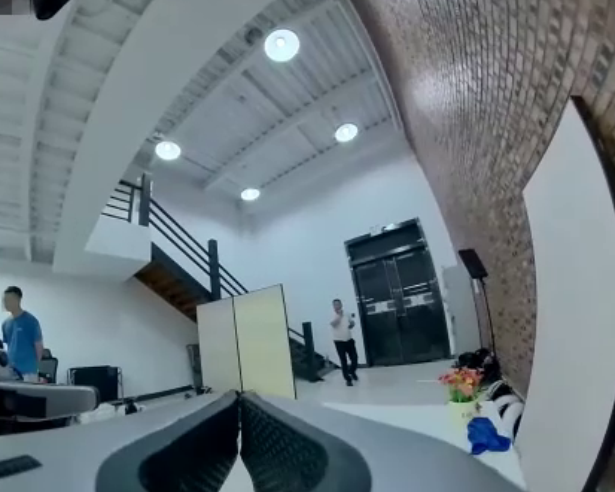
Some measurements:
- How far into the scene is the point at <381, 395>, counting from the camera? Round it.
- 314cm, roughly.
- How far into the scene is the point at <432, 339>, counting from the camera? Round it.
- 480cm, roughly.
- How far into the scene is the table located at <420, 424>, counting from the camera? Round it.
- 68cm, roughly.
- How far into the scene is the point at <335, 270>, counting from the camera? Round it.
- 617cm, roughly.
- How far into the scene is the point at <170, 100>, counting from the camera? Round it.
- 107cm, roughly.
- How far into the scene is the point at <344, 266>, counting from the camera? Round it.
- 610cm, roughly.
